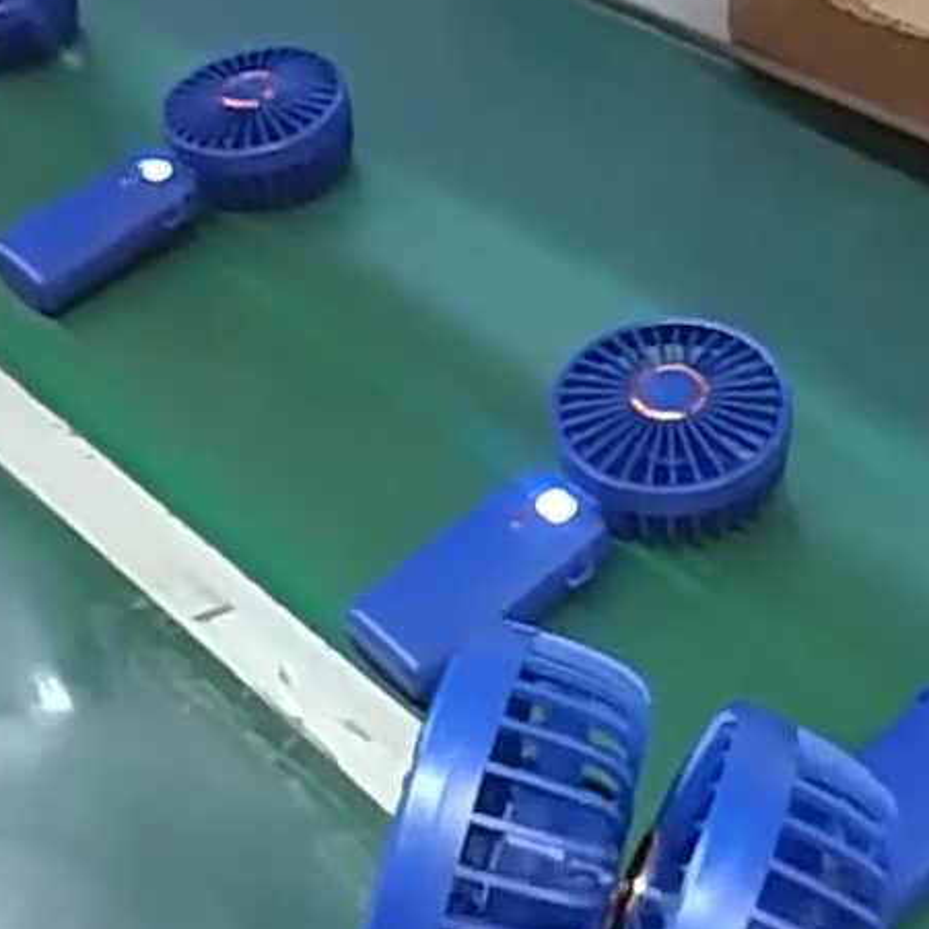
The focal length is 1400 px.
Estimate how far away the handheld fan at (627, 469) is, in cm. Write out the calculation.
Opposite edges: (345, 630), (786, 378)
Real size ≈ 18.7 cm
Size in pixels = √((786 - 345)² + (630 - 378)²) = 508 px
Depth = focal length · real size / size in pixels = 1400 · 18.7 / 508 = 51.5 cm
